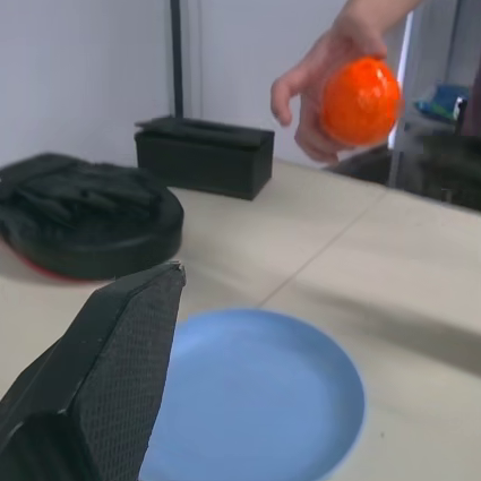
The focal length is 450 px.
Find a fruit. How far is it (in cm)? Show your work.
Pixel: (360, 100)
Edges: (361, 59), (361, 145)
Size in pixels = 145 - 59 = 86 px
Physical size ≈ 6.9 cm
Depth = focal length * physical size / size in pixels = 450 * 6.9 / 86 = 36.1 cm
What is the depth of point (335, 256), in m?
0.571
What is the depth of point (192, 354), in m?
0.385
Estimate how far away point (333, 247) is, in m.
0.593
